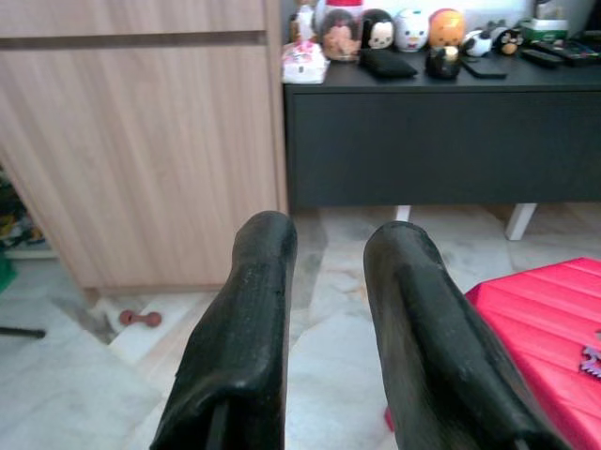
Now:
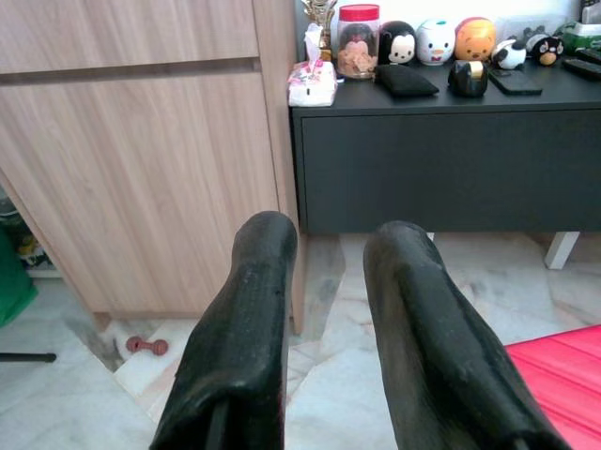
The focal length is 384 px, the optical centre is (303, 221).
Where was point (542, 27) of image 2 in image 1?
[503, 21]
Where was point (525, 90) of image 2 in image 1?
[492, 74]
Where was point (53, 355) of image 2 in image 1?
[42, 332]
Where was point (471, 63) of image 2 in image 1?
[446, 48]
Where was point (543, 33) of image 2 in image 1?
[504, 26]
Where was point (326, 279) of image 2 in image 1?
[310, 254]
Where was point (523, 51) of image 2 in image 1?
[489, 40]
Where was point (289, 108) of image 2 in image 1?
[283, 84]
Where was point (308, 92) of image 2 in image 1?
[301, 70]
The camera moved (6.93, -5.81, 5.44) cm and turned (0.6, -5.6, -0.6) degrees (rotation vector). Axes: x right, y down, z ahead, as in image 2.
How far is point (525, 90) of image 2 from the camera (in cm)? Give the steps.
In image 1: (492, 74)
Lens distortion: small
With the camera's turn undone = (492, 74) rotated by (-0.6, 5.6, 0.6) degrees = (542, 73)
Parallax in x = 542 - 525 = 17 px
Pixels from centre = 542 - 303 = 239 px
Depth = (focal length * move right - pixels from centre * move ahead) / parallax = (384 * 6.93 - 239 * 5.44) / 17 = (2661.12 - 1300.16) / 17 = 1360.96 / 17 = 80.1 cm
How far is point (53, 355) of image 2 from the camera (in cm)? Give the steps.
In image 1: (42, 332)
Lens distortion: small
With the camera's turn undone = (42, 332) rotated by (-0.6, 5.6, 0.6) degrees = (92, 327)
Parallax in x = 92 - 53 = 39 px
Pixels from centre = 92 - 303 = -211 px
Depth = (focal length * move right - pixels from centre * move ahead) / parallax = (384 * 6.93 - (-211) * 5.44) / 39 = (2661.12 - (-1147.84)) / 39 = 3808.96 / 39 = 97.7 cm
